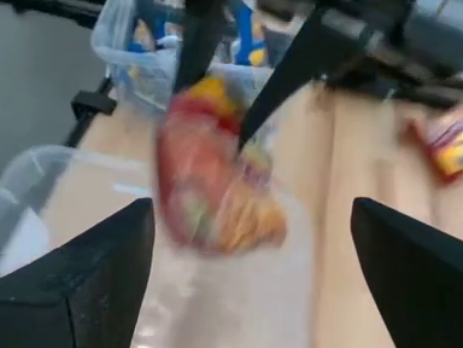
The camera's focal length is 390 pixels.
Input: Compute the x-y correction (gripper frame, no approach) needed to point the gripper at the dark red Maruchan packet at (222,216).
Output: Left 0.010 m, then down 0.034 m
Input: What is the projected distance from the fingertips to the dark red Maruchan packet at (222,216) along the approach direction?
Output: ~0.055 m
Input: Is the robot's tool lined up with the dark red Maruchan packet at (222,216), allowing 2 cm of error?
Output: Nope
